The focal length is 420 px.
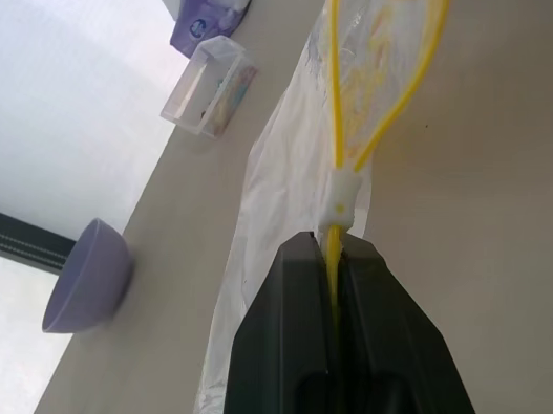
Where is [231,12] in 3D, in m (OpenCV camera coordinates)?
(-0.061, -0.269, 0.570)

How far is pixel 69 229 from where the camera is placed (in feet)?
2.620

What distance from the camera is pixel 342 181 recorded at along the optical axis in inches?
3.44

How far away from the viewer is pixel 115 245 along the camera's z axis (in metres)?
0.501

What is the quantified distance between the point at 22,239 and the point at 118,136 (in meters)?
0.254

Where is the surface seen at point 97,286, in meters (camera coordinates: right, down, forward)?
(-0.203, 0.091, 0.469)

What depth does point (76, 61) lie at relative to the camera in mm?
732

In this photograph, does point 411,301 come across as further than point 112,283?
No

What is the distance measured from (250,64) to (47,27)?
47.2cm

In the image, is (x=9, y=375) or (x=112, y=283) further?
(x=9, y=375)

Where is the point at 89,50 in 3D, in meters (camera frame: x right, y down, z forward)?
(-0.330, -0.278, 0.735)

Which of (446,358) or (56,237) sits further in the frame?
(56,237)

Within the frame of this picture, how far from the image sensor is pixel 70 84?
74.0cm

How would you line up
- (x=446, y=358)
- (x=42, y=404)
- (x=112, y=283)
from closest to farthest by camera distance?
(x=446, y=358), (x=112, y=283), (x=42, y=404)

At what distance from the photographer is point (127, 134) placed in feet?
2.620

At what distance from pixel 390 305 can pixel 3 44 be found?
827 millimetres

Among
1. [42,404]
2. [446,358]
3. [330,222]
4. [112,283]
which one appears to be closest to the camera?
[446,358]

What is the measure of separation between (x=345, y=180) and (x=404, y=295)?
28 millimetres

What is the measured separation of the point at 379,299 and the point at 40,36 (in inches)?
32.13

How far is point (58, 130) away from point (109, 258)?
0.390 m

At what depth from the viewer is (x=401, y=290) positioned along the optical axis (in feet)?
0.234

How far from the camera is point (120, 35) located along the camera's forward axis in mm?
747

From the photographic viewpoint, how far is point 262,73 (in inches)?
16.92
